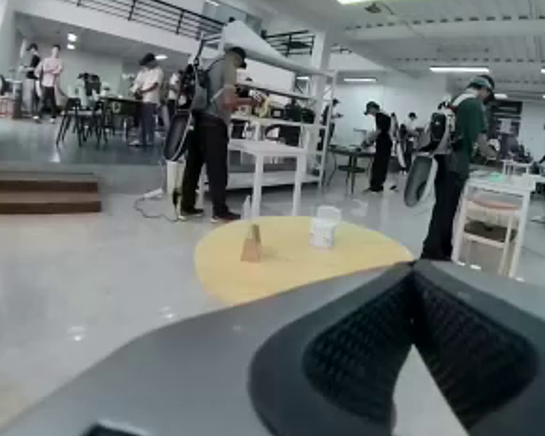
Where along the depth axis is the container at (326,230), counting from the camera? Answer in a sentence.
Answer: It's roughly 83 centimetres from the lens.
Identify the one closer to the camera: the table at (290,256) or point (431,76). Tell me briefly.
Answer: The table at (290,256), it seems.
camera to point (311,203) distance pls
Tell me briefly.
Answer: Around 376 centimetres.
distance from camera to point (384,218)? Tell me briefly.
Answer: About 327 centimetres from the camera.
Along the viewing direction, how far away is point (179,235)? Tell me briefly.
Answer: Depth: 262 centimetres.
